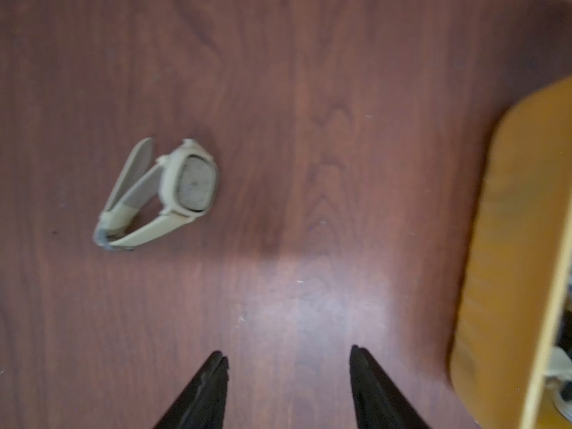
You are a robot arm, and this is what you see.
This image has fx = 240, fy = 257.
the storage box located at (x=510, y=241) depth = 0.13 m.
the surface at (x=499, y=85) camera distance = 0.16 m.
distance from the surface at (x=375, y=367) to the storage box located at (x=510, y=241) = 0.12 m.
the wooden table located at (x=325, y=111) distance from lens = 0.15 m.
